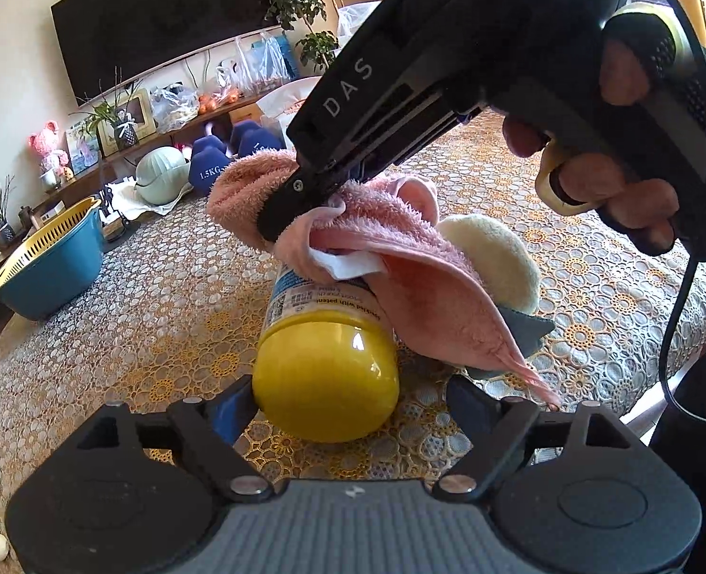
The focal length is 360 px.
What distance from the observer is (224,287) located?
0.904 ft

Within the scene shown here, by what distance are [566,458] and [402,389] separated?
11.6cm

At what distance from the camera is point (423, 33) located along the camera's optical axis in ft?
0.21

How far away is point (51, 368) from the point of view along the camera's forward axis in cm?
23.9

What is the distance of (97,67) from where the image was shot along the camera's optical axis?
1190mm

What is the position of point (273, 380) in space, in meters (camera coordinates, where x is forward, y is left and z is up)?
(0.112, 0.026, -0.030)

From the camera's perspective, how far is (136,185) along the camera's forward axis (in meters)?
0.45

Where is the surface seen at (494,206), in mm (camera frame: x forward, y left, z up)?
(293, -125, 72)

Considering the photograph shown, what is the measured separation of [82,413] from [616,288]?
0.39 meters

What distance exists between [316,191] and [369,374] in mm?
73

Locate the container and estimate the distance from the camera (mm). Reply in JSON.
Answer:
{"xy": [326, 377], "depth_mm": 110}

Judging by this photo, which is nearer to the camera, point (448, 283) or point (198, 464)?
point (198, 464)

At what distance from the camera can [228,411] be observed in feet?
0.34

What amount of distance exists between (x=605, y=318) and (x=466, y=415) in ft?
0.43

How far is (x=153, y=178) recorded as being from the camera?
436 mm

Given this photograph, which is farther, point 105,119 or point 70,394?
point 105,119

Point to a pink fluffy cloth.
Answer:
(405, 259)

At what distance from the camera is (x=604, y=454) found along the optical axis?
0.186ft

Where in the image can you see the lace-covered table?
[143,311]

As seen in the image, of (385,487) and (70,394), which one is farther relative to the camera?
(70,394)
